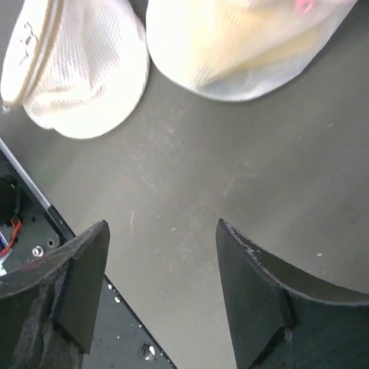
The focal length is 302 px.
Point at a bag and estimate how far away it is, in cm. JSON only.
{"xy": [247, 45], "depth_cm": 21.2}
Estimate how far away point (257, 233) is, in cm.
29.4
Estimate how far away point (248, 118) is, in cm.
29.7
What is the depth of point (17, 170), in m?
0.401
